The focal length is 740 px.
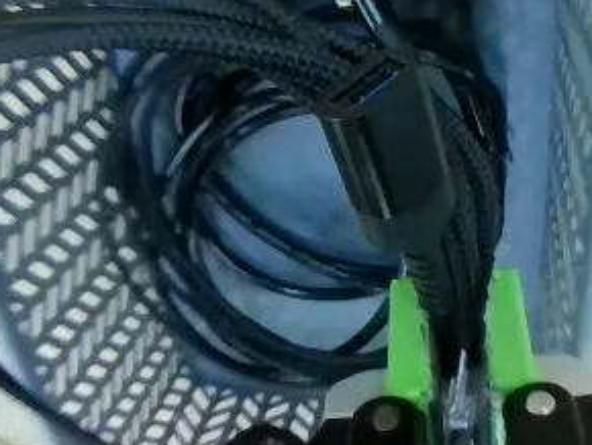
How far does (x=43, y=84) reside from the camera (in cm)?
29.2

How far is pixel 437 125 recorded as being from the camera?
0.379 feet

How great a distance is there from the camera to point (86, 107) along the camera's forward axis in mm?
326

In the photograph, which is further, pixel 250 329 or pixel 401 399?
pixel 250 329

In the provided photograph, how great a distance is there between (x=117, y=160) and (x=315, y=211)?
0.322 ft

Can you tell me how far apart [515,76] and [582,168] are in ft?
0.330

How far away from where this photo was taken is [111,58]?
1.111 ft

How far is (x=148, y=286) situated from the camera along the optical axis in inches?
15.36

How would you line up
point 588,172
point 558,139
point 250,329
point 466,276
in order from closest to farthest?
1. point 466,276
2. point 588,172
3. point 558,139
4. point 250,329

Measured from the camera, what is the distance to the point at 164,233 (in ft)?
1.127

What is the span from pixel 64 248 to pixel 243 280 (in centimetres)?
10.6

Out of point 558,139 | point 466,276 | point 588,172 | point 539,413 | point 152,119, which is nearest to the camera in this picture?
point 539,413

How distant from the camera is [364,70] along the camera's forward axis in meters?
0.112

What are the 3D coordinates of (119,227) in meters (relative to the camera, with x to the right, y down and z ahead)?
(-0.088, 0.003, 0.362)

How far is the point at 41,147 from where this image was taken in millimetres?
297

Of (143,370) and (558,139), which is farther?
(143,370)

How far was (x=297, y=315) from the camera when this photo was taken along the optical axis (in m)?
0.401

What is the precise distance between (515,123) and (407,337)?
0.205 meters

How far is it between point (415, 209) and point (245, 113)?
0.201m

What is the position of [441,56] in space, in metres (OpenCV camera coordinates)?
(0.057, -0.065, 0.282)

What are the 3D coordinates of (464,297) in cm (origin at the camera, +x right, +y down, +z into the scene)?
(3.1, 1.4, 13.3)

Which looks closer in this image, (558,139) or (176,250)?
(558,139)

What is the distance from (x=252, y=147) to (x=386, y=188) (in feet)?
0.776
